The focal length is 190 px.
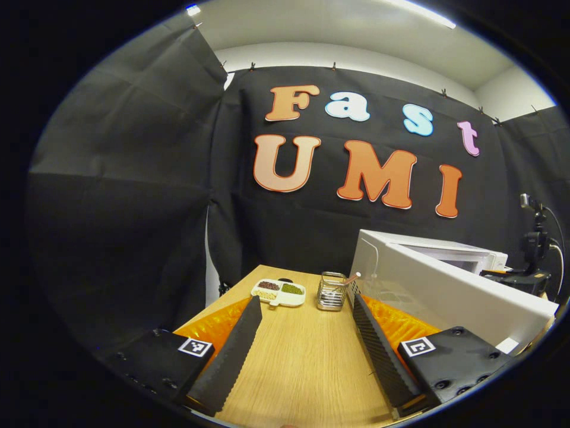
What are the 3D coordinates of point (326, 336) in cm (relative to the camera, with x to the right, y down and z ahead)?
(8.5, 31.2, 33.8)

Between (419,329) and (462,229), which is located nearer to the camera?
(419,329)

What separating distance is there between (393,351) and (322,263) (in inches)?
32.36

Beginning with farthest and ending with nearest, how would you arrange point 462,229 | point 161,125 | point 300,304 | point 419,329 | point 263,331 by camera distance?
1. point 462,229
2. point 161,125
3. point 300,304
4. point 263,331
5. point 419,329

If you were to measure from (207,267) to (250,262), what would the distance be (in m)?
0.247

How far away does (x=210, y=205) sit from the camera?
0.926 m

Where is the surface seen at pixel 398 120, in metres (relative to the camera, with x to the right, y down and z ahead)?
(0.585, -0.577, 0.765)

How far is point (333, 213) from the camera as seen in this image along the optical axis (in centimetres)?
83.2

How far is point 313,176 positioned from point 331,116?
0.387m

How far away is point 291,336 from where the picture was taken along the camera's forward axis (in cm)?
32.8

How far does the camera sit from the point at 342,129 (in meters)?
0.822

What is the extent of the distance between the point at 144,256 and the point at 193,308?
45.2cm

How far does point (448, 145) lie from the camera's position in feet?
2.282

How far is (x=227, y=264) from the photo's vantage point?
38.11 inches

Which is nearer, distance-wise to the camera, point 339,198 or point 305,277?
point 305,277

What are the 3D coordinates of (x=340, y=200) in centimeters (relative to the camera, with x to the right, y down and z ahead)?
(24.8, -7.2, 82.2)

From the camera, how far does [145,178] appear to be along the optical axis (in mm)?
530

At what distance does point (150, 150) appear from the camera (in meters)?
0.531

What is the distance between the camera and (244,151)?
930 millimetres

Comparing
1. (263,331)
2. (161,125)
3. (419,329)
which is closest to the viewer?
(419,329)

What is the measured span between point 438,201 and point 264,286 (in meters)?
0.910

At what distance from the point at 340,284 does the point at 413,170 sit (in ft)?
2.330

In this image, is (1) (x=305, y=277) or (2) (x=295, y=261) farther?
(2) (x=295, y=261)
